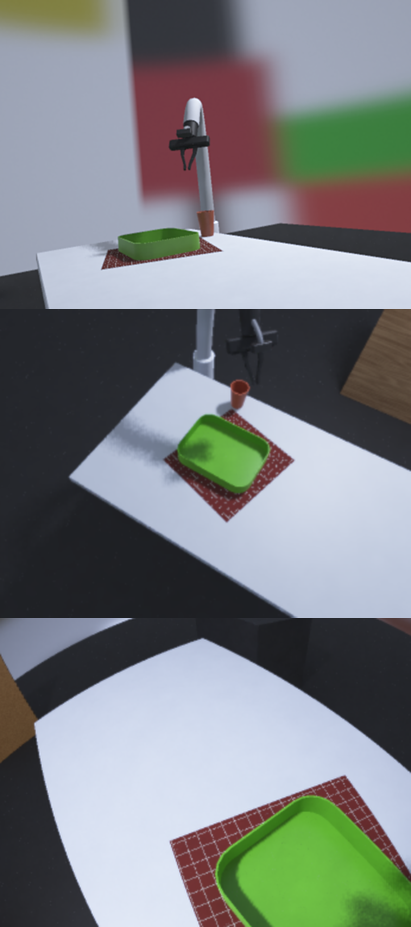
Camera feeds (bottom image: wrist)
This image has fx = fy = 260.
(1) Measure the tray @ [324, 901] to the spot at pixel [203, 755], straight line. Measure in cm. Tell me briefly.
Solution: I get 34.7 cm.
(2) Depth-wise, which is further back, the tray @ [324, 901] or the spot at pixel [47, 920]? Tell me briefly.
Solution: The spot at pixel [47, 920], by depth.
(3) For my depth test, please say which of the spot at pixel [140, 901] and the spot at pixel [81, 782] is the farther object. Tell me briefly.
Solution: The spot at pixel [81, 782] lies farther out.
